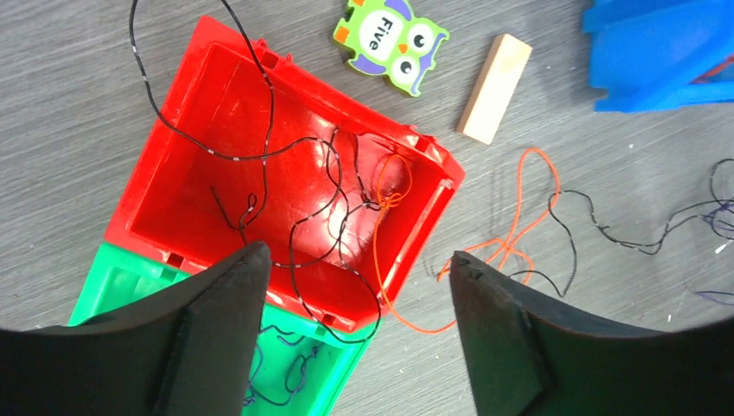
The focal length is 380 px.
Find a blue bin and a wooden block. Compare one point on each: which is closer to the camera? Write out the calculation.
Blue bin: pixel (661, 39), depth ≈ 22.6 cm
Wooden block: pixel (508, 56), depth ≈ 26.5 cm
Comparison: 22.6 < 26.5
Closer: blue bin
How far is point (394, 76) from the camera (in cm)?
25.0
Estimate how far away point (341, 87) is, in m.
0.262
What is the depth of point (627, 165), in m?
0.325
